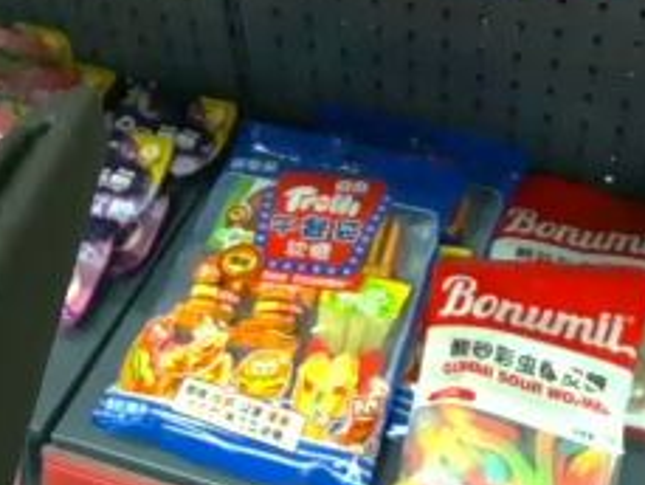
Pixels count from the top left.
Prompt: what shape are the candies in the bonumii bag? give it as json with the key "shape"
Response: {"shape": "worm-like"}

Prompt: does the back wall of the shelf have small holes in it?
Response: yes, it's full of small holes

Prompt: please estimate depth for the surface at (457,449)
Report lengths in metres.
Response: 0.504 m

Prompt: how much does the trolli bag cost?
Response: i can't tell the price of the trolli bag from this photo.

